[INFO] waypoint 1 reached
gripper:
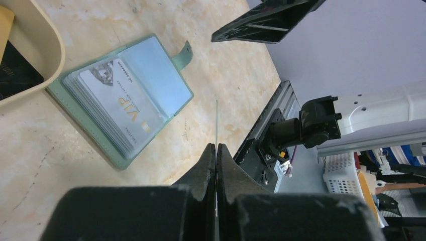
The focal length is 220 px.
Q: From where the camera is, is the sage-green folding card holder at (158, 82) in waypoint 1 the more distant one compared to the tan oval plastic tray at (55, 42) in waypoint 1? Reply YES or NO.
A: YES.
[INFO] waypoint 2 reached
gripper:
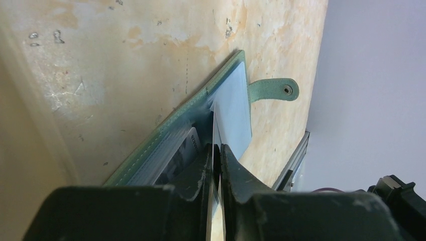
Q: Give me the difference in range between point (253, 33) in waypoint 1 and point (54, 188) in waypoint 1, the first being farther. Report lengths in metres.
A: 0.052 metres.
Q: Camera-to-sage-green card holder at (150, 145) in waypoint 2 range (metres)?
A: 0.114 metres.
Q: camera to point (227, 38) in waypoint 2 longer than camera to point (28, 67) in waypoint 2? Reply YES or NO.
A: YES.
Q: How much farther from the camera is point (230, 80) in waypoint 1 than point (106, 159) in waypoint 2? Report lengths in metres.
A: 0.341 metres.
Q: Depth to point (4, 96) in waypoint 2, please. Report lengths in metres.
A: 0.064 metres.
